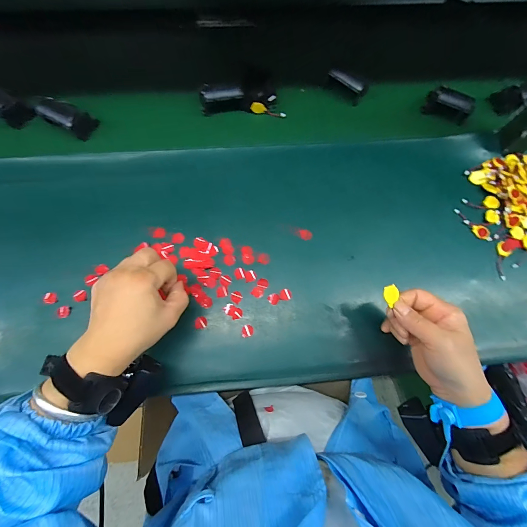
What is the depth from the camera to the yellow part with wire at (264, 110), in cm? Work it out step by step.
Edges: (250, 105), (286, 116)
Real size across the view ≈ 6.4 cm
Size in pixels = √((286 − 250)² + (116 − 105)²) = 38 px
Focal length ≈ 280 px
Depth = focal length × real size / size in pixels = 280 × 6.4 / 38 = 47.2 cm
